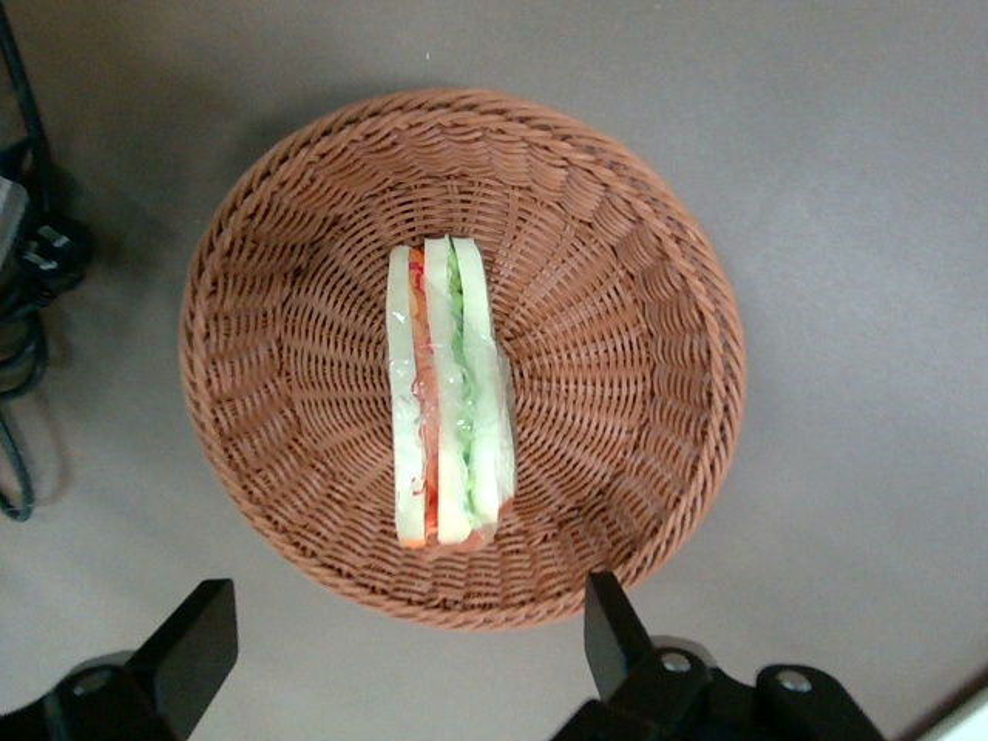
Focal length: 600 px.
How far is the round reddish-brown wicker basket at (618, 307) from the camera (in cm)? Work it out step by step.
Real span ~ 28.5 cm
Opposite edges: (223, 481), (703, 236)
Span in the image = sqrt((703 - 223)**2 + (481 - 236)**2) = 539 px
Distance from the camera = focal length * real span / span in the image = 600 * 28.5 / 539 = 31.7 cm
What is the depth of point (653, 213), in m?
0.26
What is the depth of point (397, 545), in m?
0.38
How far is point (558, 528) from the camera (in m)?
0.37
